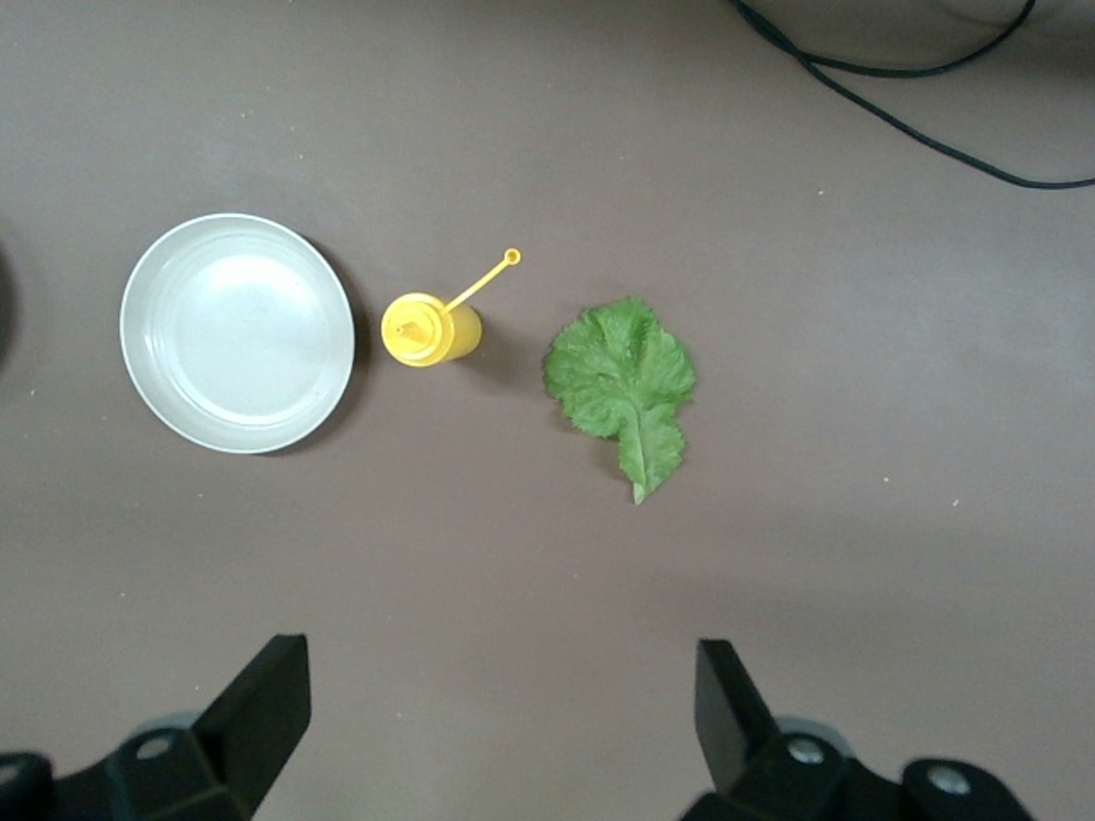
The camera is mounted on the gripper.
- Can you estimate how wide the leaf @ x=621, y=375 actually is (millimeters)?
= 143
- Would a 400 mm slot accommodate the plate @ x=236, y=324 widthwise? (yes/no)
= yes
- What's the distance from my viewpoint to the plate @ x=236, y=324 (millimeters)?
= 565
- I want to know how far the plate @ x=236, y=324 is from the leaf @ x=621, y=375. Report lengths in millimeters.
= 331
